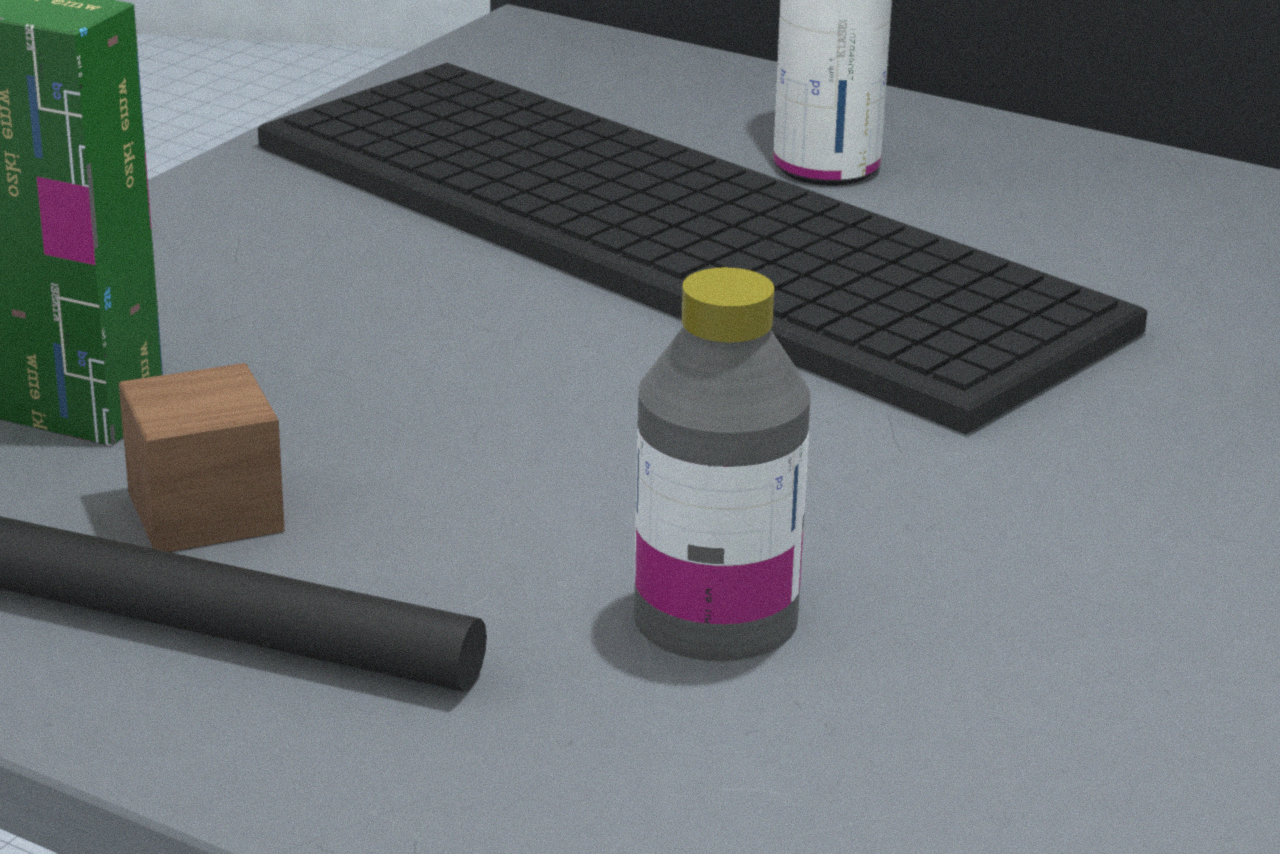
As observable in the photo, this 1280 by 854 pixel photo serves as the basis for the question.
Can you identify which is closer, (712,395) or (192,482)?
(712,395)

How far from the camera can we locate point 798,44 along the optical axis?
1215 millimetres

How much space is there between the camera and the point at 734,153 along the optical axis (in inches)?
50.41

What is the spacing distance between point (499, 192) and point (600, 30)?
11.11 inches

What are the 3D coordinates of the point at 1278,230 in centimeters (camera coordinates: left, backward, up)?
(-30.2, -120.7, 9.3)

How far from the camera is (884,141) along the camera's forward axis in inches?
51.12

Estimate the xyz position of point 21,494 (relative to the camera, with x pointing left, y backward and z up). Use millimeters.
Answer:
(233, -963, -25)

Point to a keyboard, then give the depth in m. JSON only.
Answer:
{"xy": [709, 211], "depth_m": 1.175}

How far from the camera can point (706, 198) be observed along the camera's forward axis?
3.887 feet

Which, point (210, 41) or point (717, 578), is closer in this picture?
point (717, 578)

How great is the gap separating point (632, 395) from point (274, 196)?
10.43 inches

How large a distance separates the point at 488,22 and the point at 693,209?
324 millimetres

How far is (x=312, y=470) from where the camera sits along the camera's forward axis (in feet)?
3.227

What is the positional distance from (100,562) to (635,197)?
39.0 cm

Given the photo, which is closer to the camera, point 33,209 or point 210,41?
point 33,209

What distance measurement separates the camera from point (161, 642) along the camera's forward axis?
34.44 inches

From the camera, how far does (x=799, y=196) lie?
1.191m

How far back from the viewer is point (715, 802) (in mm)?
800
